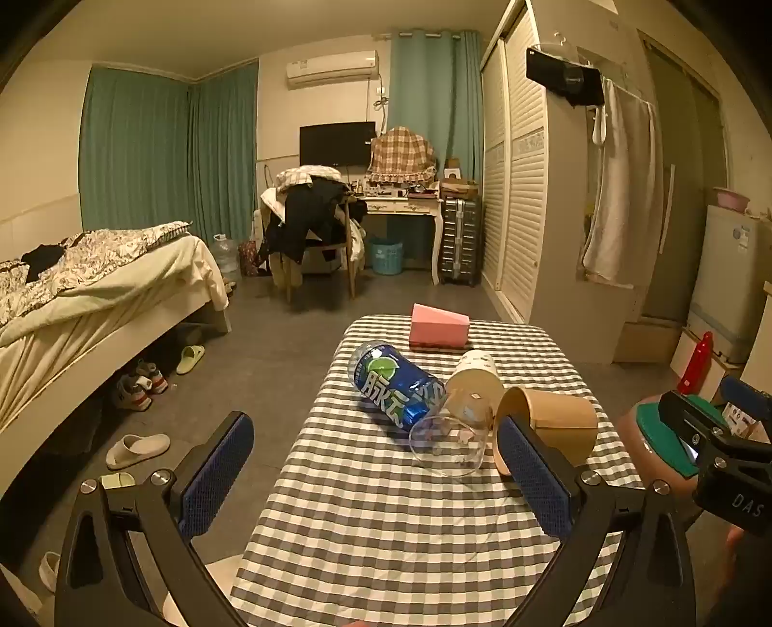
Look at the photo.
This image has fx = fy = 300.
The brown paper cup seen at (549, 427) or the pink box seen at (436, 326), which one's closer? In this photo, of the pink box seen at (436, 326) and the brown paper cup seen at (549, 427), the one closer to the camera is the brown paper cup.
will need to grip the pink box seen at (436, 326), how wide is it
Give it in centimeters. The physical width of the pink box seen at (436, 326) comes out to 6.3 centimeters.
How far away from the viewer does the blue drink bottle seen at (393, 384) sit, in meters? The blue drink bottle seen at (393, 384) sits 0.296 meters from the camera.
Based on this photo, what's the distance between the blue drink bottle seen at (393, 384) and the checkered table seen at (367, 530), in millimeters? The distance separating the blue drink bottle seen at (393, 384) and the checkered table seen at (367, 530) is roughly 146 millimeters.
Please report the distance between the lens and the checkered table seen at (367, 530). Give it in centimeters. Along the camera's viewing axis, the checkered table seen at (367, 530) is 20.2 centimeters out.
